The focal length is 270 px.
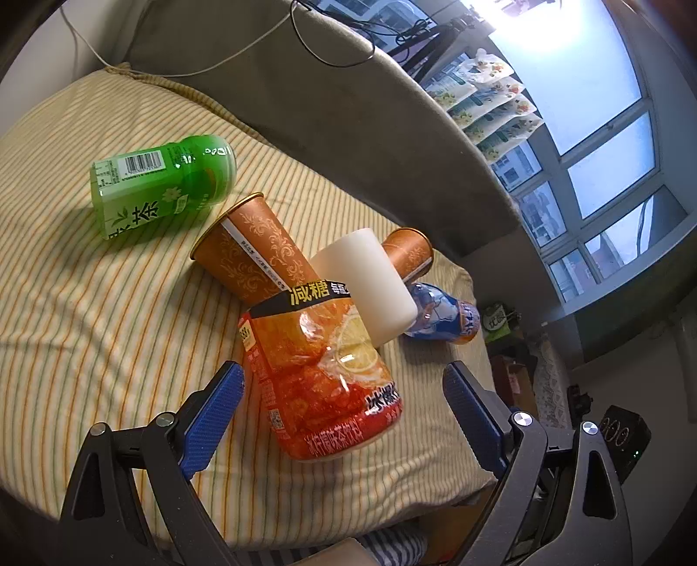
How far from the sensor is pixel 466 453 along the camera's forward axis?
294 mm

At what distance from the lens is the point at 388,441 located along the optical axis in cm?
22.7

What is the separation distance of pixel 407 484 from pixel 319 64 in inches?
20.52

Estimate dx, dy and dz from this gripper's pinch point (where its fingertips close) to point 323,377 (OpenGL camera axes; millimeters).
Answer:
(-10, -11, -2)

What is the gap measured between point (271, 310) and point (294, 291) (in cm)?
1.7

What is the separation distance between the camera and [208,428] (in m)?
0.07

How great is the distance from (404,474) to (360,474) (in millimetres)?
55

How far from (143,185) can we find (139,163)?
0.060 feet

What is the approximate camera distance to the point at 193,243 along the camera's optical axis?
0.648ft

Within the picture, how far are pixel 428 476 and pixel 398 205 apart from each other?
44.7 cm

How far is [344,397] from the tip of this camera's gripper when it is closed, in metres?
0.02

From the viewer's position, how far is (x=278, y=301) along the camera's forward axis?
0.15 m

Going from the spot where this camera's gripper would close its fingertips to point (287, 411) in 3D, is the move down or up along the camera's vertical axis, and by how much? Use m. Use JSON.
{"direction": "down", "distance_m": 0.030}

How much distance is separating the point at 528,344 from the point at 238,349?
4.134 ft

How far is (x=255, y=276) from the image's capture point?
0.17 m

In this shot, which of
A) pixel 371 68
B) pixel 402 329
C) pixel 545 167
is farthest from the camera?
pixel 545 167

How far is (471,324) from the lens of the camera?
0.34m

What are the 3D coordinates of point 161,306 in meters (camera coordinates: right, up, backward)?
(-0.127, -0.012, -0.156)

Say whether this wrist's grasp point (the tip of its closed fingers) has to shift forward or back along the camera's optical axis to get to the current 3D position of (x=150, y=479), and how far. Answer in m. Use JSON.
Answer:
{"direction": "back", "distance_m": 0.089}

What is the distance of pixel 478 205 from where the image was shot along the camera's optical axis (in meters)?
0.48

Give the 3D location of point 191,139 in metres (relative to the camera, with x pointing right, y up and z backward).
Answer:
(-0.122, 0.121, -0.166)

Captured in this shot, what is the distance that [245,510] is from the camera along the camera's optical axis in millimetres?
124

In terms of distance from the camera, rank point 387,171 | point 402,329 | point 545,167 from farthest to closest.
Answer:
point 545,167 → point 387,171 → point 402,329

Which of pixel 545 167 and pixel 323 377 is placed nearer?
pixel 323 377

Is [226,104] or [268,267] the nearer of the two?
[268,267]

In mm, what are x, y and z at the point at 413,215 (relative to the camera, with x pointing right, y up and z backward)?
(140, 148, -508)

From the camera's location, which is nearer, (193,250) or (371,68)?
(193,250)
